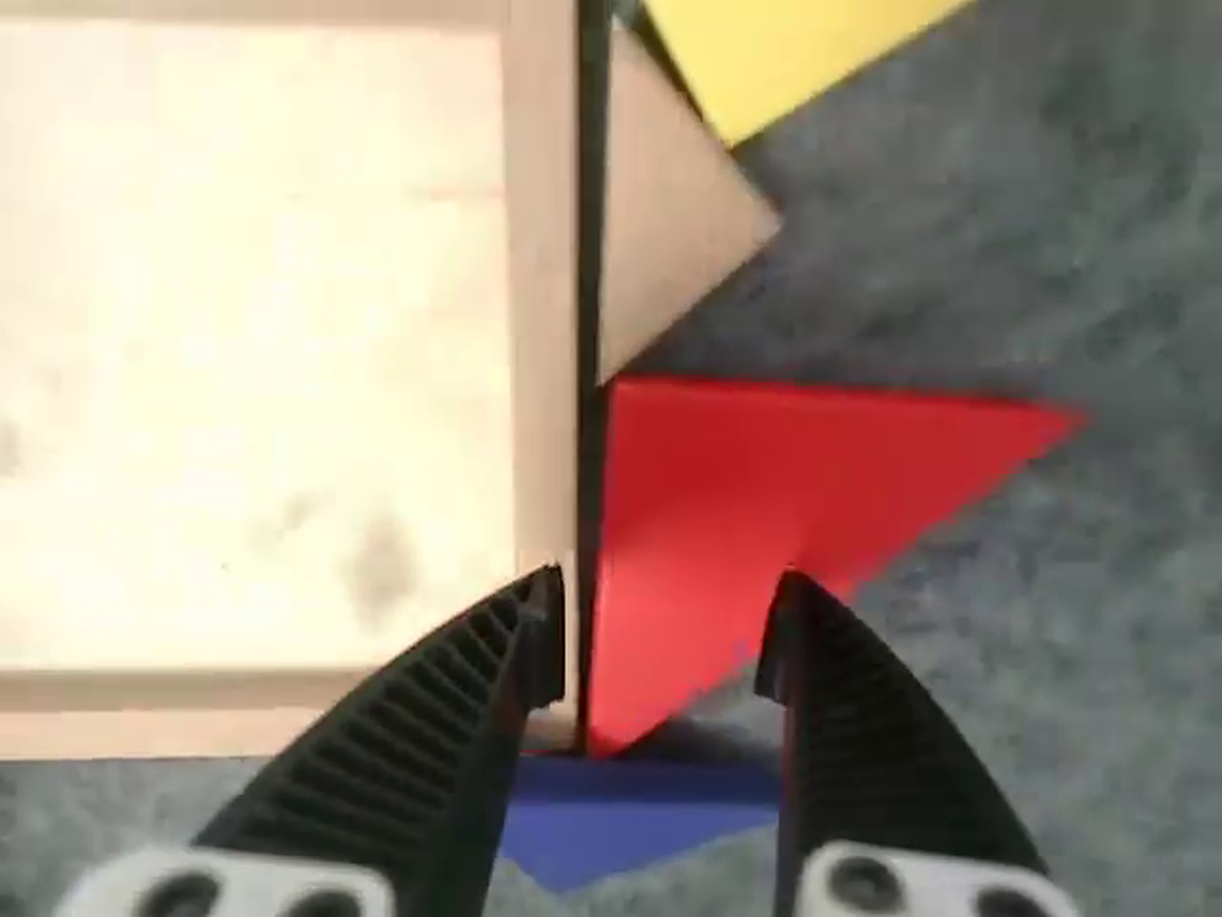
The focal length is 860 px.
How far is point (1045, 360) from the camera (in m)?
0.138
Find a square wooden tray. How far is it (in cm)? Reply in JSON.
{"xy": [545, 287], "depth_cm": 12.4}
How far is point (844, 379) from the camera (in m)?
0.138
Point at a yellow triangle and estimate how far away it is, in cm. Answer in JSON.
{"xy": [783, 58], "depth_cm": 11.3}
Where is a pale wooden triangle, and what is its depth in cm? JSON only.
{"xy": [669, 218], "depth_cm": 12.0}
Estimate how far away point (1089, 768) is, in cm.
16.1
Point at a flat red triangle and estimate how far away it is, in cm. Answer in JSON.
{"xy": [764, 505], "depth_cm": 13.3}
